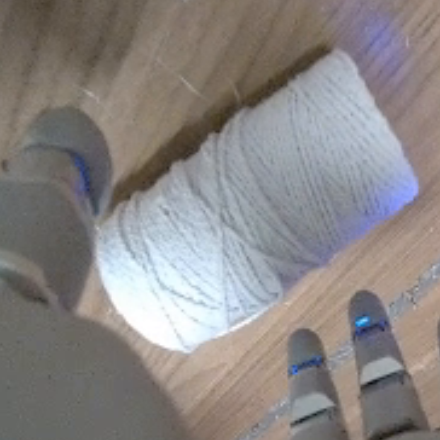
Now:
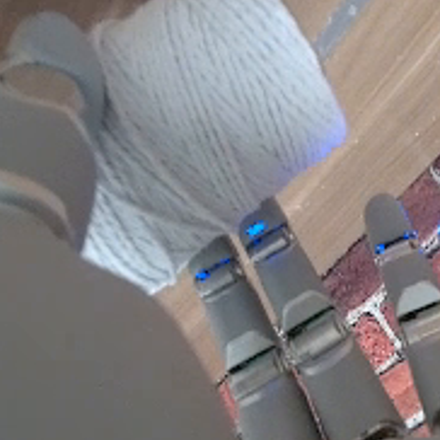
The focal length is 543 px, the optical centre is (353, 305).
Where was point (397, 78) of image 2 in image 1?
out of view
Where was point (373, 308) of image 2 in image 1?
out of view
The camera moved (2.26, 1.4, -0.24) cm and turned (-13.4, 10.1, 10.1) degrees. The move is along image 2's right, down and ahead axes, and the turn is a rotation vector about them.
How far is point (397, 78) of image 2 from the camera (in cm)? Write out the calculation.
Match in image 1: out of view, so can't triangulate
Depth ≈ 36.9 cm
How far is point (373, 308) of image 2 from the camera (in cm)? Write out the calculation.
Match in image 1: out of view, so can't triangulate
Depth ≈ 63.5 cm
